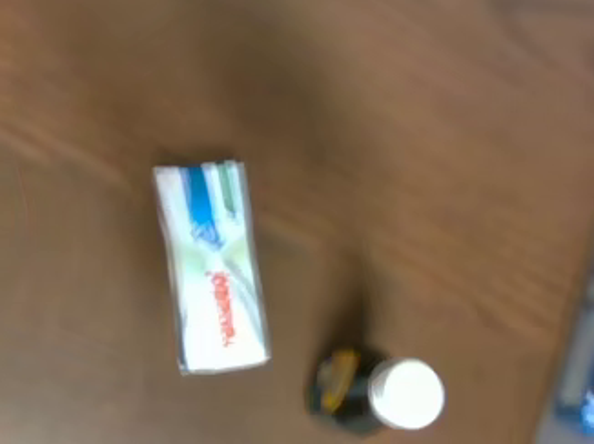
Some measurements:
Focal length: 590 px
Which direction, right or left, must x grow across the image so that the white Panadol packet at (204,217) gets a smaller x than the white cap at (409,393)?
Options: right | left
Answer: right
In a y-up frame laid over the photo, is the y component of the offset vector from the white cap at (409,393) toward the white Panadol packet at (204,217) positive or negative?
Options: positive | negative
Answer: positive
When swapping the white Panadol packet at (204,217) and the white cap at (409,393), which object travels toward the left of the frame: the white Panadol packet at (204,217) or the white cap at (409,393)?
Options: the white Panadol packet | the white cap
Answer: the white cap
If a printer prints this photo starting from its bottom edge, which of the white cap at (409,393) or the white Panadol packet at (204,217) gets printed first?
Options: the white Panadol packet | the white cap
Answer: the white cap
